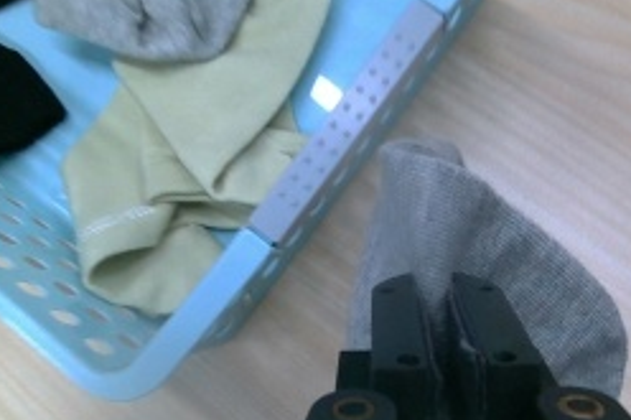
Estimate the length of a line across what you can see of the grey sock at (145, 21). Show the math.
True span ≈ 8.2 cm
Edge pixels: (39, 21), (240, 21)
Span in pixels = 240 − 39 = 201 px
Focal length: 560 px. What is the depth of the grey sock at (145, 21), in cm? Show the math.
Depth = focal length × true span ÷ span in pixels = 560 × 8.2 ÷ 201 = 22.8 cm
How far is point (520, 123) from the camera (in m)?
0.23
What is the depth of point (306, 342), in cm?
23.5
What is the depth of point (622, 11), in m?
0.23
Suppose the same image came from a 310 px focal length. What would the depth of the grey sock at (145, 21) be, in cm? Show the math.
Depth = focal length × true span ÷ span in pixels = 310 × 8.2 ÷ 201 = 12.6 cm
